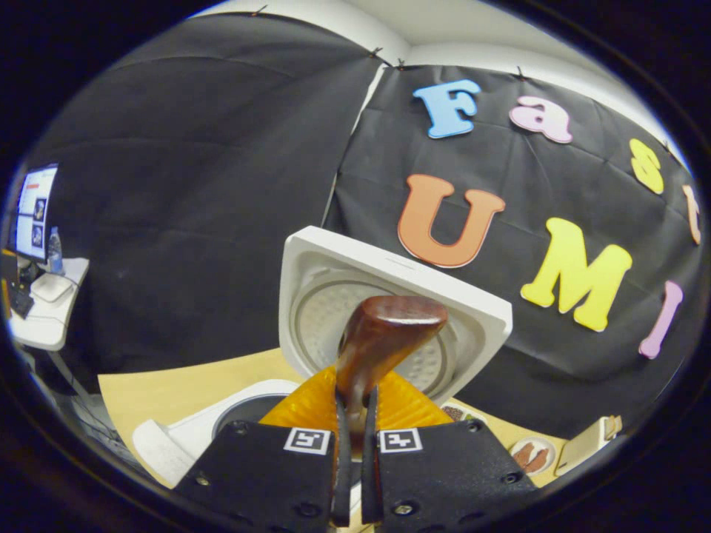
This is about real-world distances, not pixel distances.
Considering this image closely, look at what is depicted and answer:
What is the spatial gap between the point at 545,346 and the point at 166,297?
4.752ft

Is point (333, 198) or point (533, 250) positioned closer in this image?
point (533, 250)

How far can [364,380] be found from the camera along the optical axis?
92 millimetres

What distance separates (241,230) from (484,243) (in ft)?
2.717

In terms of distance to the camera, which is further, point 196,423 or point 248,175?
point 248,175

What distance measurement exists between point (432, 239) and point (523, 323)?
1.440 ft

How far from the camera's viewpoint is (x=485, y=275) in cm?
67.2

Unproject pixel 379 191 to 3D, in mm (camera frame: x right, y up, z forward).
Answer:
(86, 301, 804)

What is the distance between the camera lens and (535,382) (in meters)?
0.533

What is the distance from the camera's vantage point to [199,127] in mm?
645

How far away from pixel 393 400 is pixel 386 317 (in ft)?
0.184

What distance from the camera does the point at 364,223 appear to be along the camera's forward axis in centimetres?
83.3

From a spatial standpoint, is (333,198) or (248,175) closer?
(248,175)

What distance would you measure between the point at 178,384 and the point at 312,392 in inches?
20.69

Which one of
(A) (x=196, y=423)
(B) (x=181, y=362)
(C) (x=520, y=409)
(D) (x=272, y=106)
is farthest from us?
(B) (x=181, y=362)

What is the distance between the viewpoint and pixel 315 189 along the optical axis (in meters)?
0.805

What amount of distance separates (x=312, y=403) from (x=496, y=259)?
2.408 feet

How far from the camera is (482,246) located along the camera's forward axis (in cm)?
67.2

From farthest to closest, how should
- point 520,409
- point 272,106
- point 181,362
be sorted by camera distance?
1. point 181,362
2. point 272,106
3. point 520,409

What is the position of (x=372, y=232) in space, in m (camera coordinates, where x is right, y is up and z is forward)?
(0.061, 0.136, 0.823)

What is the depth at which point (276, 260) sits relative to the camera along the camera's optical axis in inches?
31.87

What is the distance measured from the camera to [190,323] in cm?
89.2

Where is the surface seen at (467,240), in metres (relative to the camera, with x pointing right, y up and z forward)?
(0.353, 0.095, 0.690)
